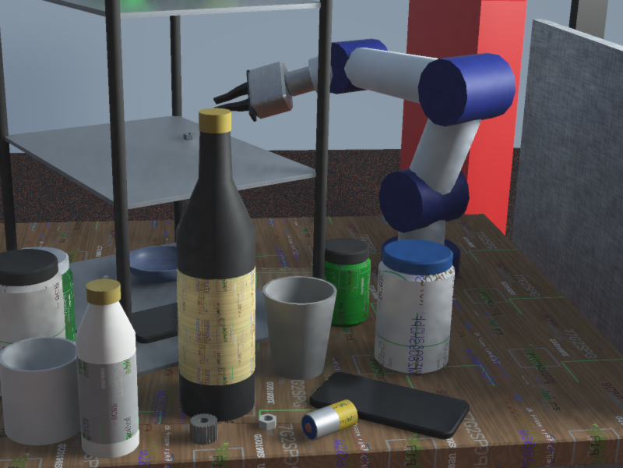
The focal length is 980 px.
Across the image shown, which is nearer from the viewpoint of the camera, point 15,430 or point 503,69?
point 15,430

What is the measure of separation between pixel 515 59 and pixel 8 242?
6.403 feet

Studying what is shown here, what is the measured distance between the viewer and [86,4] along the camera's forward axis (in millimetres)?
988

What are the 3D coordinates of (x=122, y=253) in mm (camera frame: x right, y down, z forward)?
(-191, 20, 992)

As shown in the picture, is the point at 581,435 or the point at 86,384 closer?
the point at 86,384

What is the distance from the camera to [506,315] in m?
1.232

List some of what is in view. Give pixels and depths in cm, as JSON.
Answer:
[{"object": "cup", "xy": [298, 324], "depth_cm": 102.4}, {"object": "jar", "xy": [348, 279], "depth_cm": 115.9}, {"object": "nut", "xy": [267, 422], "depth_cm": 95.2}, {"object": "bottle", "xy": [216, 284], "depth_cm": 91.9}]

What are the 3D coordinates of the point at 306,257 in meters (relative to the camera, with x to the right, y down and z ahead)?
(-0.007, 0.034, 1.410)

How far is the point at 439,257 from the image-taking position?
1.043 m

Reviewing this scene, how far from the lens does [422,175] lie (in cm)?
129.2

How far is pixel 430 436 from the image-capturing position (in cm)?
95.0

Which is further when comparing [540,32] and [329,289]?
[540,32]

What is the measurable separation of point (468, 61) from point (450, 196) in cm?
19.3

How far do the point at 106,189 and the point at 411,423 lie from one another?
39.6cm

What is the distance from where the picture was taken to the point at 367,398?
3.285 ft

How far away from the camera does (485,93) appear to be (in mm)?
1206

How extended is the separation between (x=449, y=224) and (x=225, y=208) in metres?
0.725

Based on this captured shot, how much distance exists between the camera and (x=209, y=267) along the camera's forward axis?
91.4 centimetres
